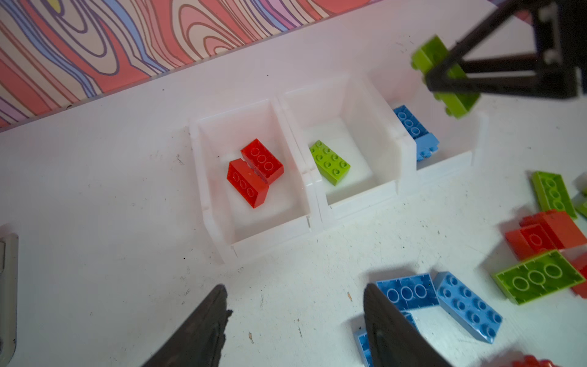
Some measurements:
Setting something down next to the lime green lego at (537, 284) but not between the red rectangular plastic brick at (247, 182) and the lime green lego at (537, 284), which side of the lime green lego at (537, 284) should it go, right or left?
Right.
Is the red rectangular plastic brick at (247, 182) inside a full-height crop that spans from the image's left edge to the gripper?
Yes.
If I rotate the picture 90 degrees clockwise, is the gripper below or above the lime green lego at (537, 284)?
Above.
